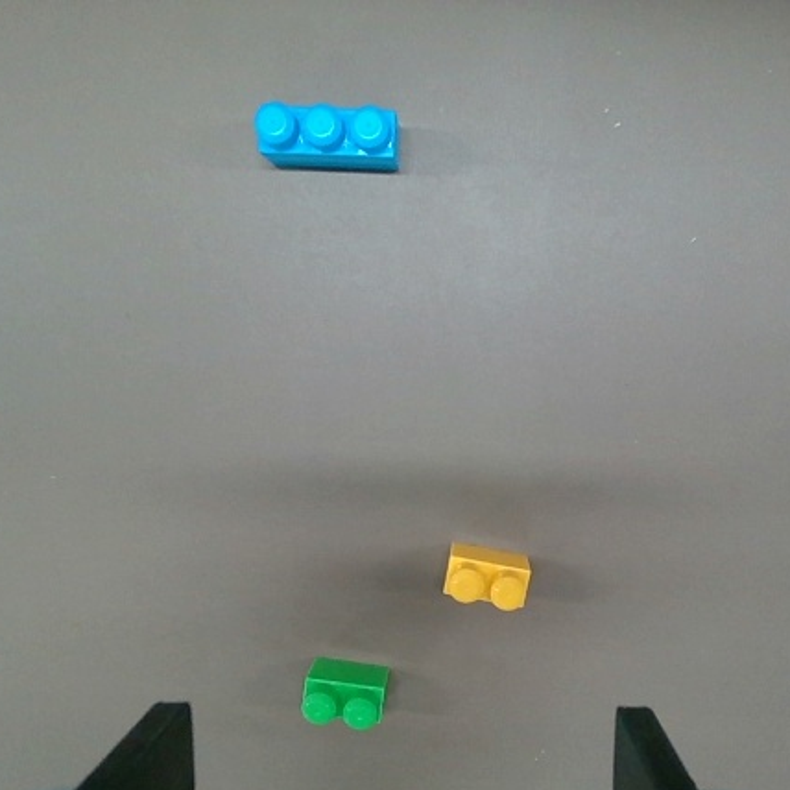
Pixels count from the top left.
**Hey, how wide's the green two-stud brick near <347, 693>?**
About 2.5 inches.

**What's the end-to-end length of the yellow block?**
About 2.5 inches.

**Along the viewing direction, how far away is the blue three-stud brick near <329, 133>?**
About 18.8 inches.

